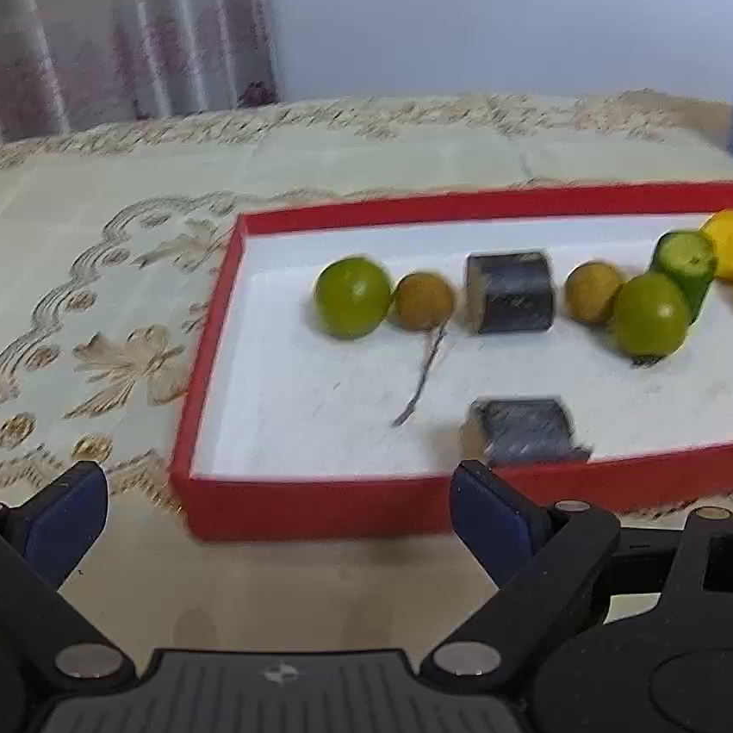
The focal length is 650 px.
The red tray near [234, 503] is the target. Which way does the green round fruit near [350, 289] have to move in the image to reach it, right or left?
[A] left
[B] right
A
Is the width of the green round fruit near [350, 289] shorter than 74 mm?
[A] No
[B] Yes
B
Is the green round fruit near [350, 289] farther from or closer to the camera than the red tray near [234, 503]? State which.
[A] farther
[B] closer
A
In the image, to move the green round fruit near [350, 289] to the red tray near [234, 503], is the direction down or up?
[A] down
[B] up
A
